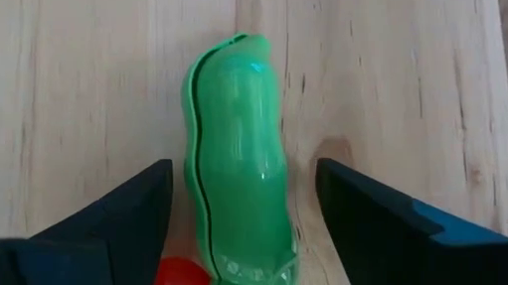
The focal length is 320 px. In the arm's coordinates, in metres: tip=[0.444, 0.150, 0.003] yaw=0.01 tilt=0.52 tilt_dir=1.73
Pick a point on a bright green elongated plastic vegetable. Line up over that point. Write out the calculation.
Bright green elongated plastic vegetable: pixel (235, 157)
Where the gripper would land: (249, 172)
Gap right in the image ≈ -0.004 m
Gap up in the image ≈ 0.005 m
Image right, in the arm's axes = (cos(yaw), sin(yaw)) = (cos(0.01), sin(0.01)) = (1.000, 0.010)
Image up, in the arm's axes = (-sin(yaw), cos(yaw)) = (-0.010, 1.000)
Move = gap right × image right + gap up × image up = -0.004 × (1.000, 0.010) + 0.005 × (-0.010, 1.000) = (-0.004, 0.005) m
New position = tip + move = (0.444, 0.150) + (-0.004, 0.005) = (0.440, 0.155) m
Distance to move = √((-0.004)² + 0.005²) = 0.006 m
Lined up before the move (within 0.02 m)? 0.006 < 0.02, so yes
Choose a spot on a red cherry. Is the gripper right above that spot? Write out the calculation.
Red cherry: pixel (182, 276)
Where the gripper would land: (249, 172)
Gap right in the image ≈ -0.021 m
Gap up in the image ≈ -0.034 m
Image right, in the arm's axes = (cos(yaw), sin(yaw)) = (cos(0.01), sin(0.01)) = (1.000, 0.010)
Image up, in the arm's axes = (-sin(yaw), cos(yaw)) = (-0.010, 1.000)
Move = gap right × image right + gap up × image up = -0.021 × (1.000, 0.010) + (-0.034) × (-0.010, 1.000) = (-0.021, -0.034) m
New position = tip + move = (0.444, 0.150) + (-0.021, -0.034) = (0.423, 0.116) m
Distance to move = √((-0.021)² + (-0.034)²) = 0.040 m
Lined up (within 0.02 m)? 0.040 ≥ 0.02, so no
